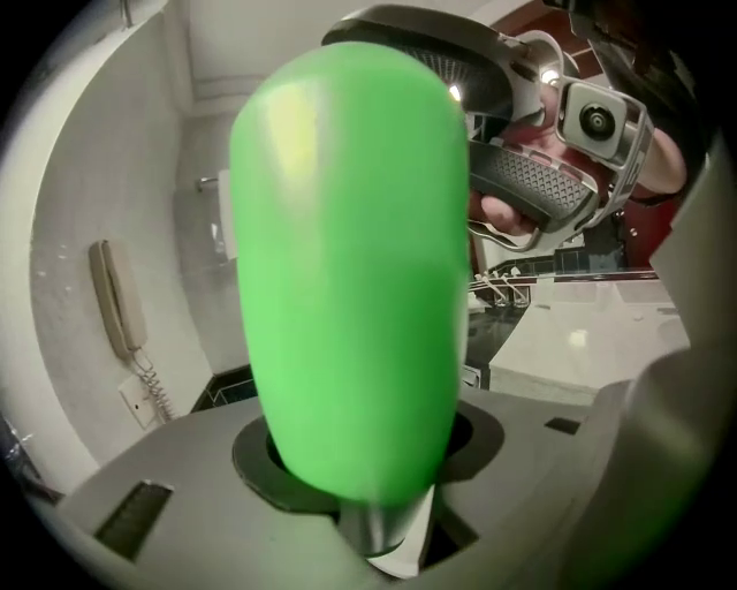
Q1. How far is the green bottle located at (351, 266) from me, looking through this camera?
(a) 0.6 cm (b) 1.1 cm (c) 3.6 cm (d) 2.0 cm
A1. (c)

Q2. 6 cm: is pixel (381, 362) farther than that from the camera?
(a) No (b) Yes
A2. (a)

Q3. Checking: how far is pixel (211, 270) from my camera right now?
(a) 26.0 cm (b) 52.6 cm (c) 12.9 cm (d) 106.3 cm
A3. (b)

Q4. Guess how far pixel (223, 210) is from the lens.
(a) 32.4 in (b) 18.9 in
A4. (b)

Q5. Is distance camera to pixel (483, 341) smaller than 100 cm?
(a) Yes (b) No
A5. (a)

